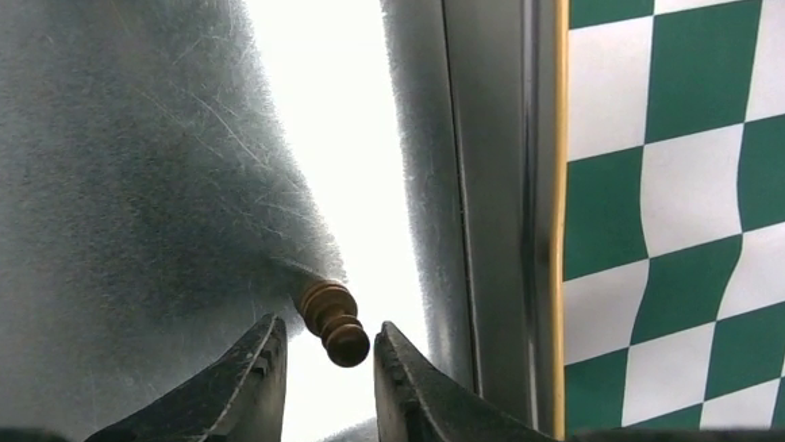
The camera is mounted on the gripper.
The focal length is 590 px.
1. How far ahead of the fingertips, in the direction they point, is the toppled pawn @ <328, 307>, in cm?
0.6
